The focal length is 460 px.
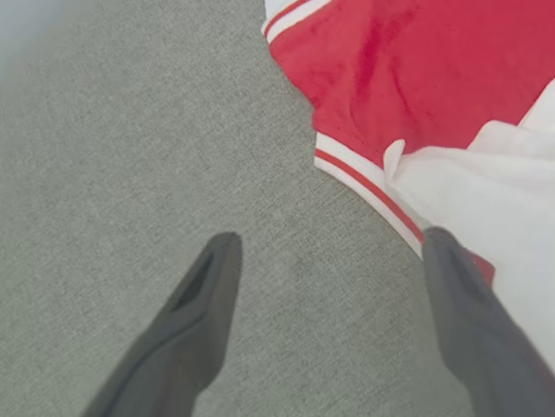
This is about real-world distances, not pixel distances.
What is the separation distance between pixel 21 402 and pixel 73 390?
4.0cm

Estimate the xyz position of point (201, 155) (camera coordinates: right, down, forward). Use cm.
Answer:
(-3.9, -2.9, 25.7)

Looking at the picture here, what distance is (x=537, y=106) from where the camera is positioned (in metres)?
0.186

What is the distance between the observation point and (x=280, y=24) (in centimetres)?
24.9

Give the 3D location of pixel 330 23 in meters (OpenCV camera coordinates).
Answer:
(0.027, -0.094, 0.232)

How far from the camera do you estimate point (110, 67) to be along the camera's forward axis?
309 mm

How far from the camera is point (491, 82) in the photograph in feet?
0.645

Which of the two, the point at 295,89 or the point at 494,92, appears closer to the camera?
the point at 494,92

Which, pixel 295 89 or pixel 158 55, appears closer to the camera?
pixel 295 89

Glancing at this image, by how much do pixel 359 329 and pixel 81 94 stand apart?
23.2cm

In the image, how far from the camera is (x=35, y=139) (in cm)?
32.2

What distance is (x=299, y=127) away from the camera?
23.5cm

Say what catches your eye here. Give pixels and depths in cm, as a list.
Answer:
- garment [552, 28]: 19.0 cm

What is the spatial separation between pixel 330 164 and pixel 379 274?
0.058 meters

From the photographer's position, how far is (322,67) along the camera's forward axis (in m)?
0.228

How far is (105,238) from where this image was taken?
272 mm

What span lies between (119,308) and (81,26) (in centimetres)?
20.2

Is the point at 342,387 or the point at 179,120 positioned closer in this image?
the point at 342,387
